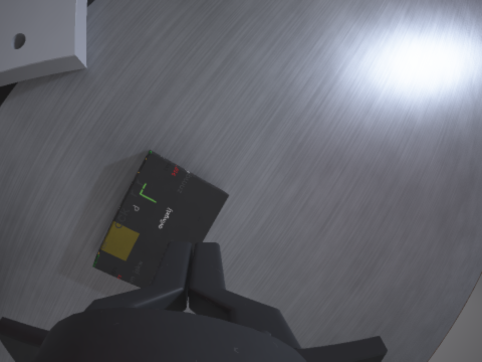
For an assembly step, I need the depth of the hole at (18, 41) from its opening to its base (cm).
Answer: 1 cm
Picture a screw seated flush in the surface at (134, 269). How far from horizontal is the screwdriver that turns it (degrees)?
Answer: 90°
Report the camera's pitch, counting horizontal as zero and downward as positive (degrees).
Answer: 68°
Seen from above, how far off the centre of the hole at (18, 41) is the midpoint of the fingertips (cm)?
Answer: 13 cm
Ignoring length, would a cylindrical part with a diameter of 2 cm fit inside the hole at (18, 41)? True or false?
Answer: false
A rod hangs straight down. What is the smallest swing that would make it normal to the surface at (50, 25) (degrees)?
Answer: 0°
